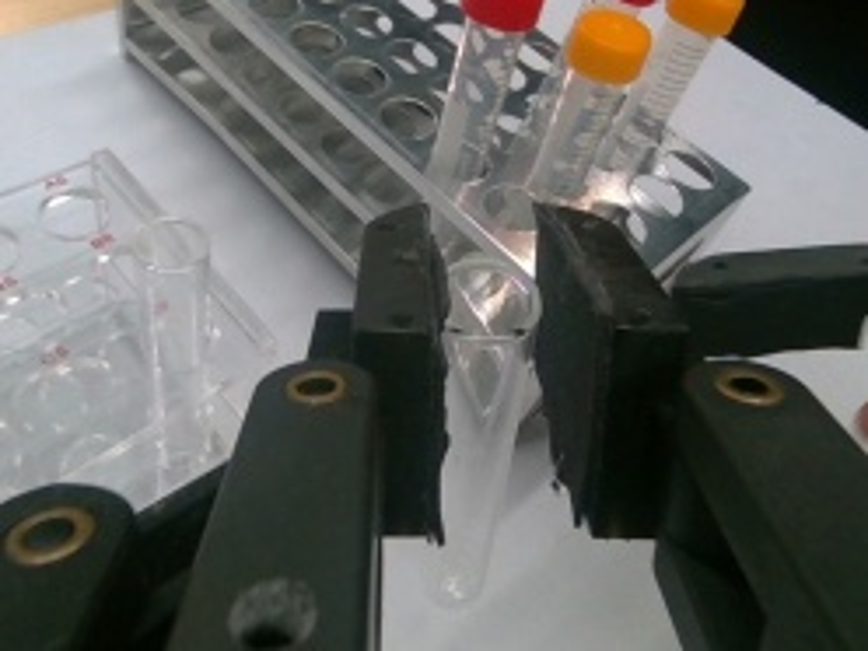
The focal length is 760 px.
- Quick check: is the orange cap at (x=610, y=47) too wide for fingers that open to 3.7 cm? Reply YES or NO.
- NO.
- In the camera's frame, what displacement brings the orange cap at (x=610, y=47) to where the metal perforated rack at (x=288, y=19) is? Give left/right, up/down and forward/back. In cm, please.
- Left by 9.3 cm, up by 2.9 cm and forward by 6.9 cm.
